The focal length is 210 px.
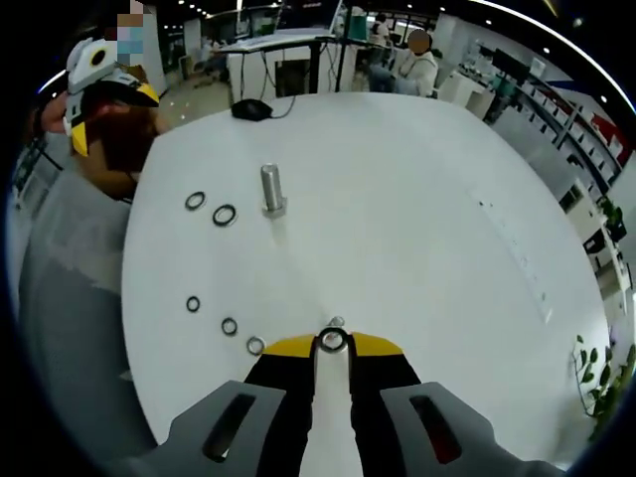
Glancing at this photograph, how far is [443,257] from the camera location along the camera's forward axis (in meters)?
0.243

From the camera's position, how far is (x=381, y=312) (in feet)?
0.668

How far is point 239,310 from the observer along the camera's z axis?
193 millimetres

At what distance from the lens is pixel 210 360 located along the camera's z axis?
0.162 m

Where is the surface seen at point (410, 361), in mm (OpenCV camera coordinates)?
(86, 120, 177)

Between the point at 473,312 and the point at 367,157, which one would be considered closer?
the point at 473,312

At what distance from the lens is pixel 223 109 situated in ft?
6.569

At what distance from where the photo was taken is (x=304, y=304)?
0.664ft

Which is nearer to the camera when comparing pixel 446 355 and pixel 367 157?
pixel 446 355

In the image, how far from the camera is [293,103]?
0.441 m

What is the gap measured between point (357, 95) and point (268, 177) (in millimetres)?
495

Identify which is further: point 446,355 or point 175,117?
point 175,117

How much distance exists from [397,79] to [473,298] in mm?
2082

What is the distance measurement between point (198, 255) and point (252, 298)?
90mm

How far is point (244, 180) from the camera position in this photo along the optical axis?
285mm

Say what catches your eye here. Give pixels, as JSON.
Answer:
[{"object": "small washer", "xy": [333, 341]}]

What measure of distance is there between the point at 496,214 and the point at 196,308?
1.624ft

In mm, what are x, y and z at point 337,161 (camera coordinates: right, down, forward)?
(18, -130, 321)
